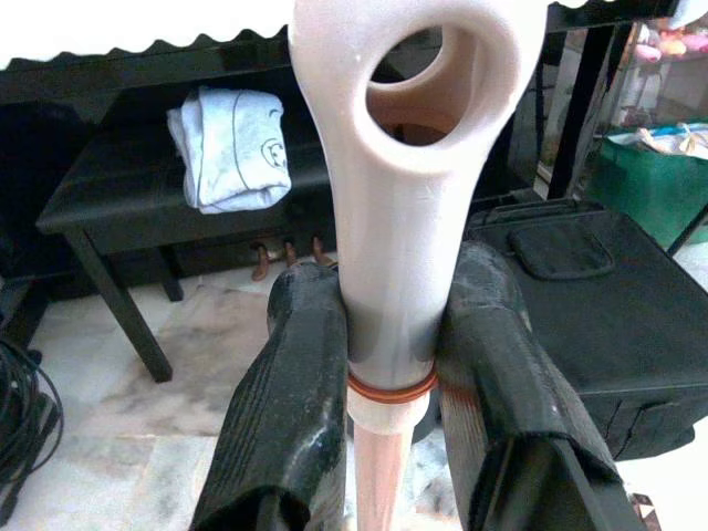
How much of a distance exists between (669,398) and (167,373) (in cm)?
90.5

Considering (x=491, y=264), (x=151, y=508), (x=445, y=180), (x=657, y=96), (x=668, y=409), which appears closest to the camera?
(x=445, y=180)

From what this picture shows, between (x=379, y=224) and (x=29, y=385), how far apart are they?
0.98 meters

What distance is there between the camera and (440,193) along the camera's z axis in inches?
2.46

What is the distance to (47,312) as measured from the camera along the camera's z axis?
1.12 meters

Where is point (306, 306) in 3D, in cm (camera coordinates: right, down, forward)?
(-0.9, 0.8, 7.9)

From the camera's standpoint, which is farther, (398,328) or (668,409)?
(668,409)

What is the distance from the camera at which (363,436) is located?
4.94 inches

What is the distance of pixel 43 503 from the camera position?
0.78 m

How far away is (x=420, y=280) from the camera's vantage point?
0.07 metres

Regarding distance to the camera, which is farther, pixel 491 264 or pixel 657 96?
pixel 657 96

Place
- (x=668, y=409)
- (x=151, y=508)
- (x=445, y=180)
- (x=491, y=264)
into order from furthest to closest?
1. (x=151, y=508)
2. (x=668, y=409)
3. (x=491, y=264)
4. (x=445, y=180)

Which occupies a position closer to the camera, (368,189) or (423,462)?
(368,189)

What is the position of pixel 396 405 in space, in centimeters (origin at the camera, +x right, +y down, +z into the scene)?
(0.9, 3.3, 10.2)

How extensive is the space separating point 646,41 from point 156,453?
4.882 feet

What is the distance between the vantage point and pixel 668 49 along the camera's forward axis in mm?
1111

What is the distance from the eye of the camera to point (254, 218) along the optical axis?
70.4 centimetres

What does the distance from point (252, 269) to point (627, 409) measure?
0.90 metres

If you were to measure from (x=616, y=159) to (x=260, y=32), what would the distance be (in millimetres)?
938

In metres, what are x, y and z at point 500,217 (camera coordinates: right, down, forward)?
(0.309, -0.097, 0.962)

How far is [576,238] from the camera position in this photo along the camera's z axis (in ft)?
2.95

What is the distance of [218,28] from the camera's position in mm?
590

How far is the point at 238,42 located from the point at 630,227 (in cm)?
81.1
